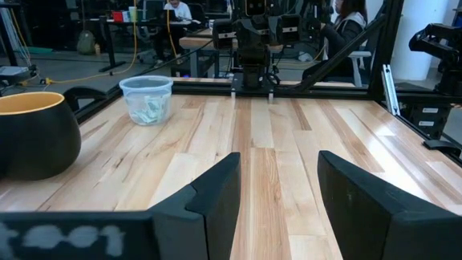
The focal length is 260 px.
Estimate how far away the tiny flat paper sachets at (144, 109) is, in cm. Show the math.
True size: about 7.6 cm
Edges: (130, 111), (168, 108)
Apparent size = sqrt((168 - 130)^2 + (111 - 108)^2) = 38 px
Depth = focal length * true size / apparent size = 260 * 7.6 / 38 = 52.0 cm
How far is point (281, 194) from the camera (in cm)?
36.4
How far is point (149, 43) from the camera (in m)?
3.922
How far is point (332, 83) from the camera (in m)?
0.859
